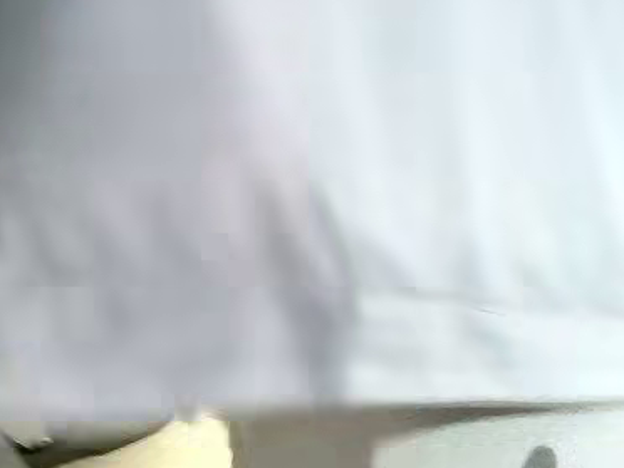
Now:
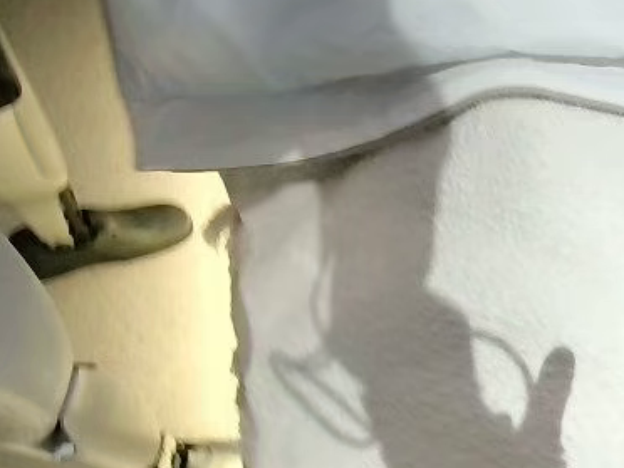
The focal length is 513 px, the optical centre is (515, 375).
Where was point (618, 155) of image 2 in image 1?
[616, 312]
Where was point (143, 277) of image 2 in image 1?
out of view
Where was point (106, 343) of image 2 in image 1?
out of view
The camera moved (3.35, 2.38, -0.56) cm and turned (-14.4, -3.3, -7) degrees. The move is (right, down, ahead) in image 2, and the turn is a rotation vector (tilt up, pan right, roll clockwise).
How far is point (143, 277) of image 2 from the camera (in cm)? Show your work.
In image 1: out of view, so can't triangulate
Depth: about 62.1 cm
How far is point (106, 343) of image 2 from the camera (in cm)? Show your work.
In image 1: out of view, so can't triangulate
Depth: about 59.1 cm
